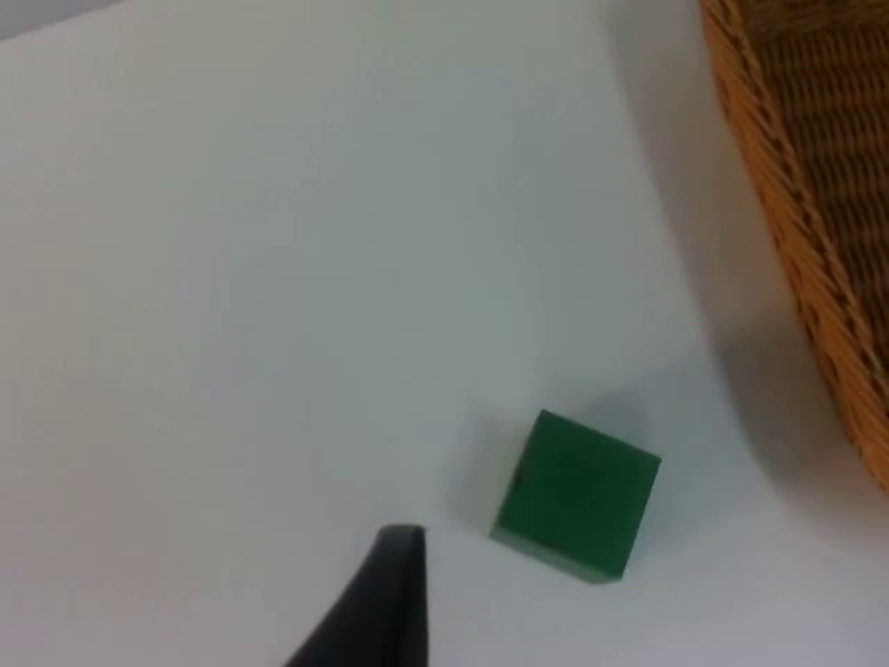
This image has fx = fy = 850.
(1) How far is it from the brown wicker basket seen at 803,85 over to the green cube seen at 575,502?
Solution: about 256 mm
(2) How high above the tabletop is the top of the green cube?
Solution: about 51 mm
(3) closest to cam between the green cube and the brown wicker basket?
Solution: the green cube
